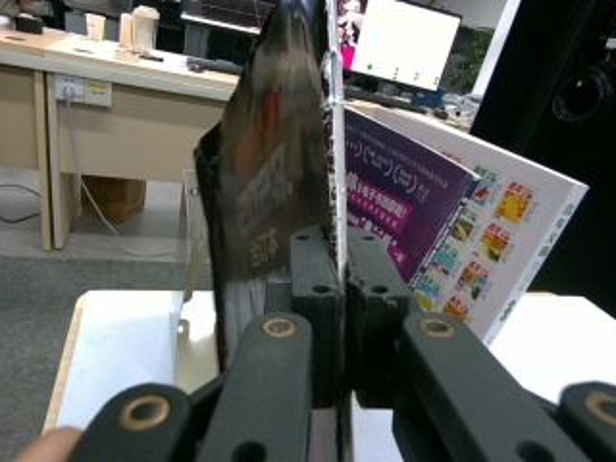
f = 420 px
Query: More than 0.03 metres between the camera and point [289, 364]? (yes/no)
Result: Yes.
Query: Distance of point [370, 68] from the lens?
Result: 1.96 metres.
Query: Can you tell me which is farther away, point [459, 74] or point [220, 112]?
Result: Point [459, 74].
